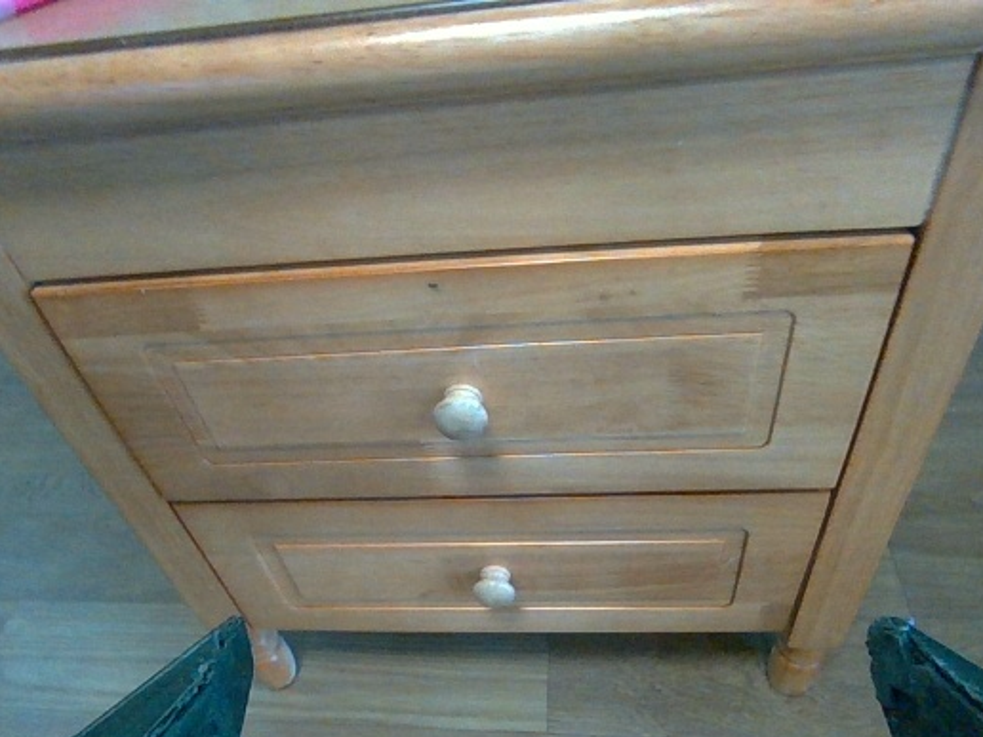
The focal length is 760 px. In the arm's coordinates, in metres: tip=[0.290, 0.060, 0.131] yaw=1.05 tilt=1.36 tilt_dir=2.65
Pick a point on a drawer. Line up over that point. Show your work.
Drawer: at (467, 393)
Spot straight below the gripper: below the picture
Error right in the picture ~ -0.035 m
Error up in the picture ~ 0.224 m
Picture right, in the arm's axes = (cos(yaw), sin(yaw)) = (cos(1.05), sin(1.05)) = (0.498, 0.867)
Picture up, in the arm's axes = (-sin(yaw), cos(yaw)) = (-0.867, 0.498)
Move = error right * picture right + error up * picture up = -0.035 * (0.498, 0.867) + 0.224 * (-0.867, 0.498) = (-0.212, 0.081) m
Target = tip + move = (0.290, 0.060) + (-0.212, 0.081) = (0.078, 0.141) m
Distance to move = sqrt((-0.212)**2 + 0.081**2) = 0.227 m
Lined up before the move (within 0.02 m)? 0.227 >= 0.02, so no
